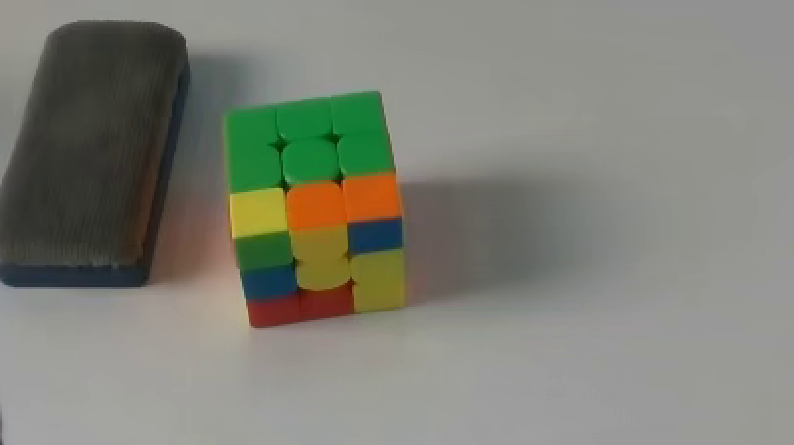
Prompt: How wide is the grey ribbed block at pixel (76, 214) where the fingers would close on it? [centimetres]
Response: 5.3

